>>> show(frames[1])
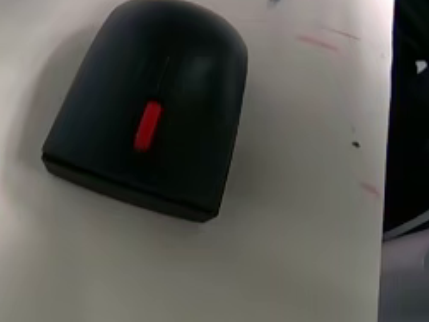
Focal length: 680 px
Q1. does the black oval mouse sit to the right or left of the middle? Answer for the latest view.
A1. left

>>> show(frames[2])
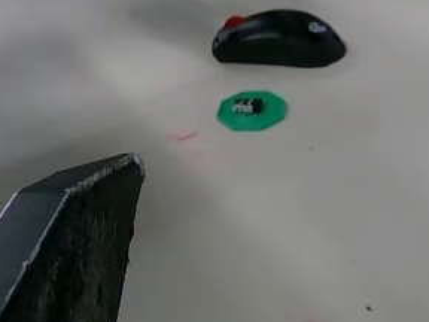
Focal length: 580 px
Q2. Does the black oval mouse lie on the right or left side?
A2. right

